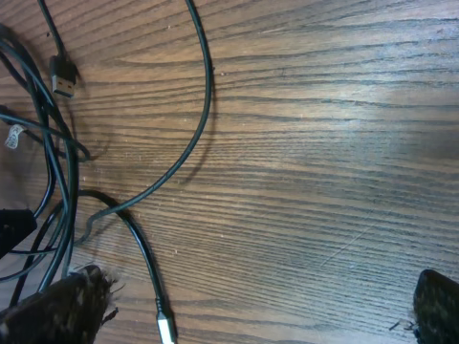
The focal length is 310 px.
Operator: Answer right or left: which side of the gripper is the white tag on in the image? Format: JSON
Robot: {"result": "left"}
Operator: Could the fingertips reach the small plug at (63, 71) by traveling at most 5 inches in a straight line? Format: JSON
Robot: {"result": false}
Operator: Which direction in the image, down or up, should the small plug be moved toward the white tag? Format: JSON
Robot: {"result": "down"}
